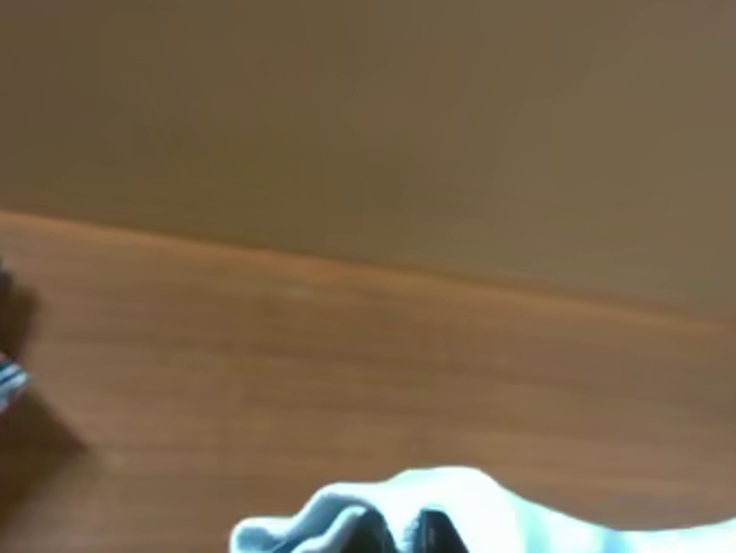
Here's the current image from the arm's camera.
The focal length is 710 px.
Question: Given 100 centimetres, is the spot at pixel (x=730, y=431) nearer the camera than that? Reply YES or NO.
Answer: YES.

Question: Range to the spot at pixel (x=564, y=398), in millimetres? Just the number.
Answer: 507

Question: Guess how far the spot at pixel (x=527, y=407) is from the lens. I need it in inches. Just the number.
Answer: 19.4

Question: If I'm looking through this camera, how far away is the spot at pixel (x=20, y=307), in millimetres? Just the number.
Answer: 447

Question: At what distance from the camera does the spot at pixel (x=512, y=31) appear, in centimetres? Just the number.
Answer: 40.5

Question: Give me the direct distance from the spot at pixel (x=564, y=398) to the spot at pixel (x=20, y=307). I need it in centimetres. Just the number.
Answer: 36.7

